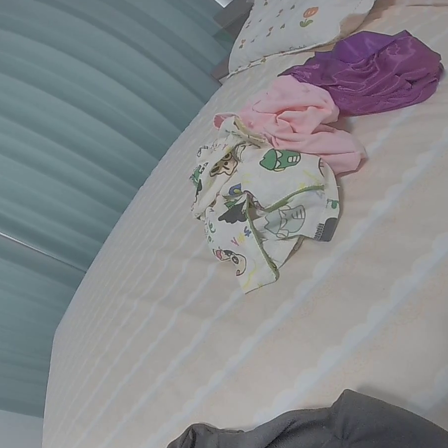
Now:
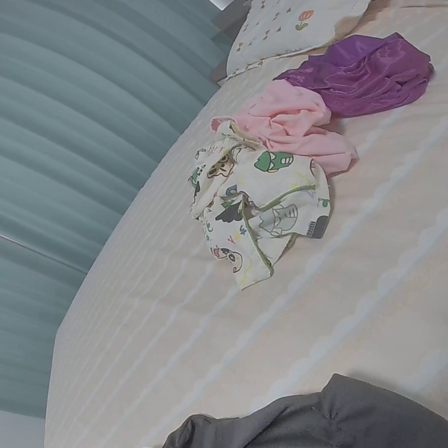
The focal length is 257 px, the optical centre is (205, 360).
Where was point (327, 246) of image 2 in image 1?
[336, 250]
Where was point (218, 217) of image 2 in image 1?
[221, 217]
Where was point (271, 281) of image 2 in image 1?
[277, 285]
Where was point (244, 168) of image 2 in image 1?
[248, 166]
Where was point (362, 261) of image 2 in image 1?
[373, 267]
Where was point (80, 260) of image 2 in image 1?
[80, 259]
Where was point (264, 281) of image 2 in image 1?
[269, 285]
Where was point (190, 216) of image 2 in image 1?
[192, 216]
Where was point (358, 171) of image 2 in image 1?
[368, 171]
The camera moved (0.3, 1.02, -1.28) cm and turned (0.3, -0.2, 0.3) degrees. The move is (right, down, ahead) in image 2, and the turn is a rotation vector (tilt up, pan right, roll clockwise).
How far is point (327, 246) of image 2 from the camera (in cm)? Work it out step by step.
In image 1: (336, 250)
Lens distortion: too large to triangulate
Estimated depth ≈ 24.6 cm
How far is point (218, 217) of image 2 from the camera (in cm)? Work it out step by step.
In image 1: (221, 217)
Lens distortion: too large to triangulate
Estimated depth ≈ 31.2 cm
